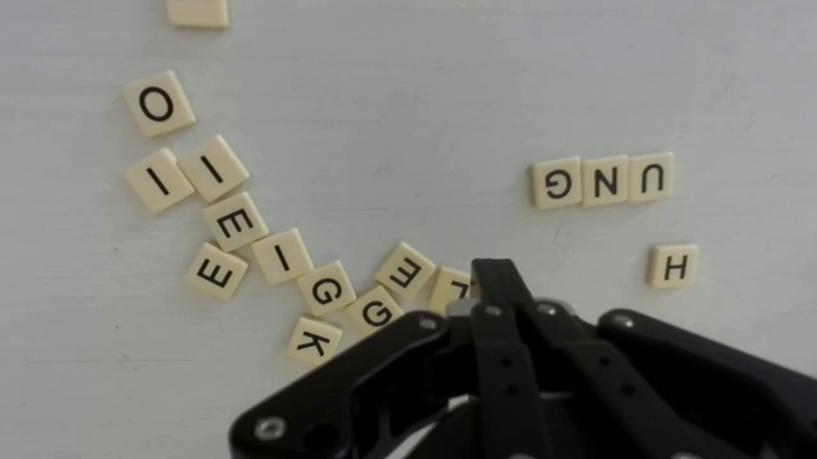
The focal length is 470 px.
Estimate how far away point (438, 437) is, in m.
0.086
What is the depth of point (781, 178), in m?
0.198
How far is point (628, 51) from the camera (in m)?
0.177
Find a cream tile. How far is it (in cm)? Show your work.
Location: (157, 101)
Opposite edges: (147, 78), (170, 131)
Size in pixels = sqrt((170 - 147)**2 + (131 - 78)**2) = 58 px
Physical size ~ 1.9 cm
Distance from the camera = focal length * physical size / size in pixels = 470 * 1.9 / 58 = 15.4 cm
